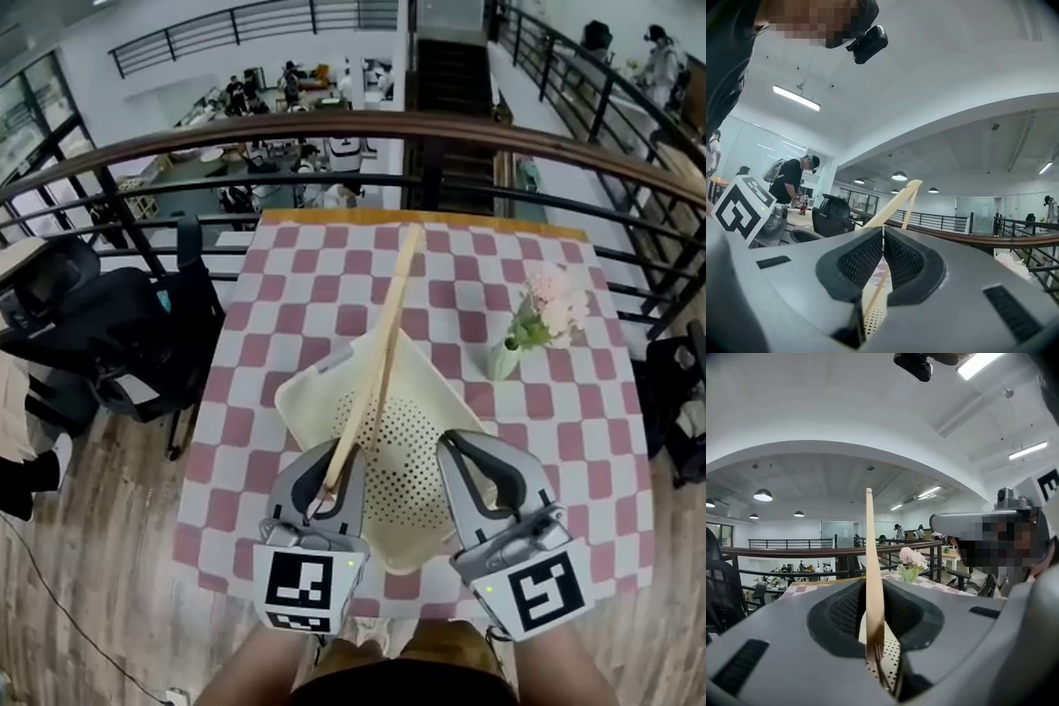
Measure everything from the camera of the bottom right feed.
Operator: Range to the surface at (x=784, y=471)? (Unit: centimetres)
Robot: Around 239.5 cm
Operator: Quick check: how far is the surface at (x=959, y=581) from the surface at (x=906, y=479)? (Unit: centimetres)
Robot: Around 417.5 cm
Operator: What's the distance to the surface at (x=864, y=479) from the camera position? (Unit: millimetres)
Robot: Around 4057 mm
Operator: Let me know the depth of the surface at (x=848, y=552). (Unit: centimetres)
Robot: Around 98.3 cm
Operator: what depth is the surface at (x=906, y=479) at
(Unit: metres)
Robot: Around 4.149 m
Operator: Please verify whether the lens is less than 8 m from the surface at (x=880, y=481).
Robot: Yes
